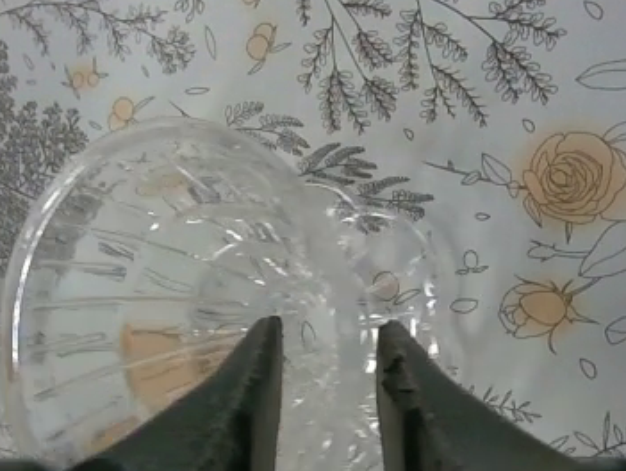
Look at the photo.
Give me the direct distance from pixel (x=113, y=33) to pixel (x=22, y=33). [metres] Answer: 0.055 m.
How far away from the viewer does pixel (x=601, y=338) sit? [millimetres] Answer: 191 mm.
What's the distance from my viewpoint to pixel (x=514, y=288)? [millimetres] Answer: 204 mm.
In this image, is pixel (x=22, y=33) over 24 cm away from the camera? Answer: Yes.
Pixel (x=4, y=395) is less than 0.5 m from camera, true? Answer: Yes.
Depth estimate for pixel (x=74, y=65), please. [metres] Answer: 0.299 m.
